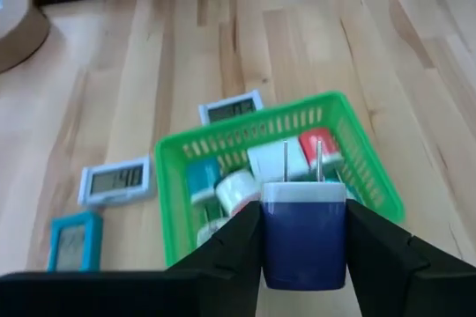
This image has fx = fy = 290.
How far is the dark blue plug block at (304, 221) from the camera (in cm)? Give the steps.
Actual size ≈ 3.2 cm
Edges: (304, 181), (304, 290)
Size in pixels = 290 − 181 = 109 px
Distance from the camera = focal length × actual size ÷ size in pixels = 290 × 3.2 ÷ 109 = 8.5 cm
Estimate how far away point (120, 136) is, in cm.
28.8
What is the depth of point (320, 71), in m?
0.313
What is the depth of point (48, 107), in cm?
31.3
